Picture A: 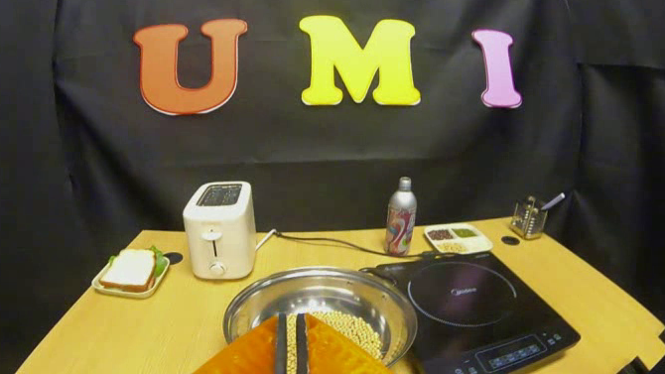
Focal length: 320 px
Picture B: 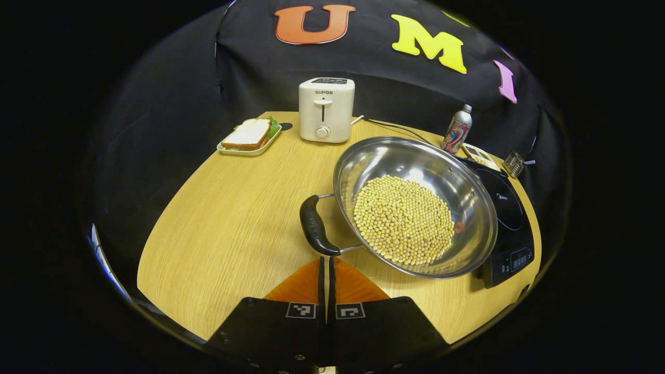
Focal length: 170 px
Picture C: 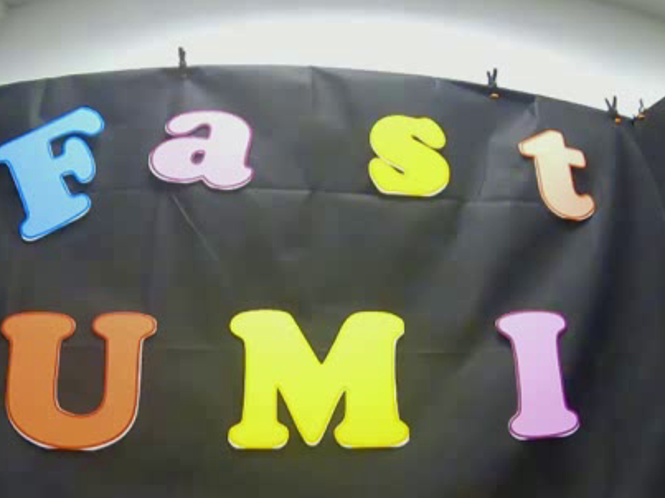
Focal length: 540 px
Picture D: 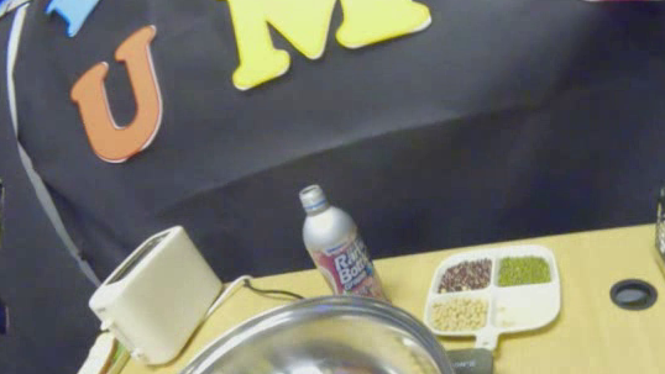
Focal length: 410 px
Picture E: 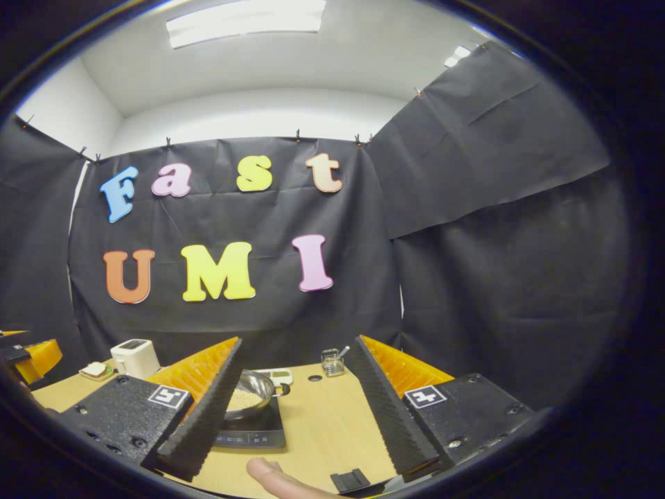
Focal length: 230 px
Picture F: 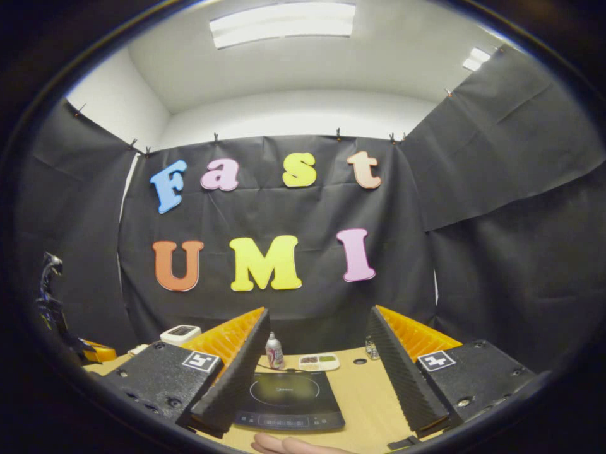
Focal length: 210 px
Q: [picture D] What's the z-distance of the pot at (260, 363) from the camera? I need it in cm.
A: 32.1 cm
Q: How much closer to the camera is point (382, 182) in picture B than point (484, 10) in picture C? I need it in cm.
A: 137.9 cm
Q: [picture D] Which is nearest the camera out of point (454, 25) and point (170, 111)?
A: point (454, 25)
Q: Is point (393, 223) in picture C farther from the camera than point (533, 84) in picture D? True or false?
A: true
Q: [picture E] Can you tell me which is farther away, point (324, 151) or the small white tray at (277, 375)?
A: point (324, 151)
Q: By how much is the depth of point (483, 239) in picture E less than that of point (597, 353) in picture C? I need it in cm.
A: 39.1 cm
